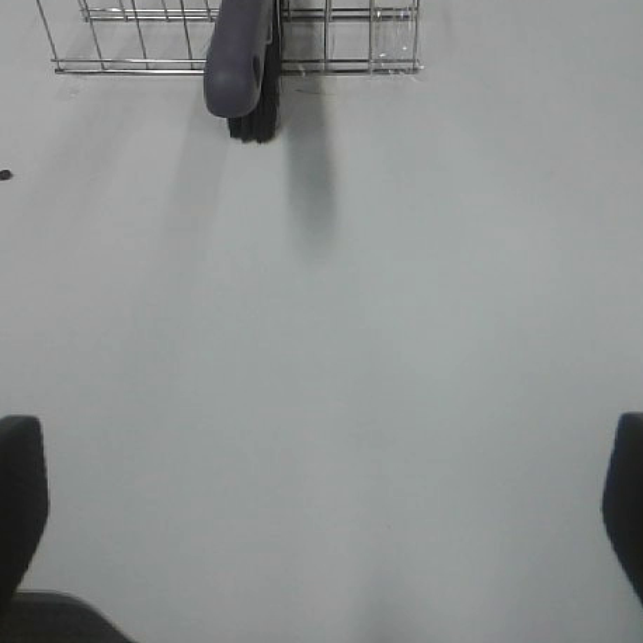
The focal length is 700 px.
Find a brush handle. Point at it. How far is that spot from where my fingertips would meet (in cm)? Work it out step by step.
Where the fingertips would meet: at (327, 464), depth ≈ 12.0 cm
Brush handle: at (233, 73), depth ≈ 35.0 cm
Forward = object depth − fingertip depth = 35.0 − 12.0 = 23.0 cm
Right of the fingertips ≈ -4.6 cm
Down from the fingertips ≈ -13.5 cm
Straight-line distance = √(forward² + right² + down²) = √(23.0² + (-4.6)² + (-13.5)²) = 27.1 cm
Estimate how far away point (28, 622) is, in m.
0.322
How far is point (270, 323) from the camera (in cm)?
42.1
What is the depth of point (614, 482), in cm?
11.9
